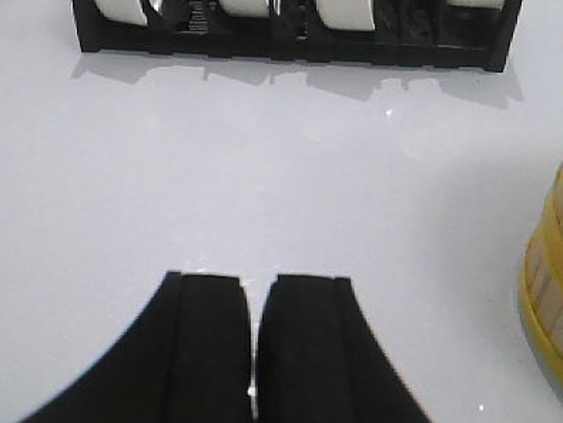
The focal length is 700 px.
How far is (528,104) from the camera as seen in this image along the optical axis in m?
0.618

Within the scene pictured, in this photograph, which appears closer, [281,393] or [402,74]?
[281,393]

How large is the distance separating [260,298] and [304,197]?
3.95 inches

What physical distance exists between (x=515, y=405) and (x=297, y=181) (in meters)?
0.220

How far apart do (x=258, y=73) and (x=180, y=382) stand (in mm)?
577

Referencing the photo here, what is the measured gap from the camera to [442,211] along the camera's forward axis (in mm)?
523

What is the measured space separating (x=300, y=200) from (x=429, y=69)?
216 millimetres

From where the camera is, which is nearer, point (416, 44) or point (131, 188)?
point (131, 188)

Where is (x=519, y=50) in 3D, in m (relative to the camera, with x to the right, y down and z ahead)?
(0.229, -0.156, 0.677)

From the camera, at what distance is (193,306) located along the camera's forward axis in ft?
0.338

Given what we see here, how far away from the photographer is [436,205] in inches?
20.78

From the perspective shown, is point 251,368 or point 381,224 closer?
point 251,368

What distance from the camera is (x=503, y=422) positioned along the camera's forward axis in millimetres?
408

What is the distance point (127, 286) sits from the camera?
46.6 cm

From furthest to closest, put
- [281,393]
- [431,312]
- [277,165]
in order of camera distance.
1. [277,165]
2. [431,312]
3. [281,393]

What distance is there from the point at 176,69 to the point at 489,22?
0.290m

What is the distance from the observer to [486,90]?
0.632 meters

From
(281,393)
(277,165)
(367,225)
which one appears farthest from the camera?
(277,165)

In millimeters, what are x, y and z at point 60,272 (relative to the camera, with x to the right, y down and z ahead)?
(-149, 41, 472)

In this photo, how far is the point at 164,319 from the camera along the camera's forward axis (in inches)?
3.92

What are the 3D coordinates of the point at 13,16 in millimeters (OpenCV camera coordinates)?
(-274, -200, 700)

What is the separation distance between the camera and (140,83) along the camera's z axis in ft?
2.060
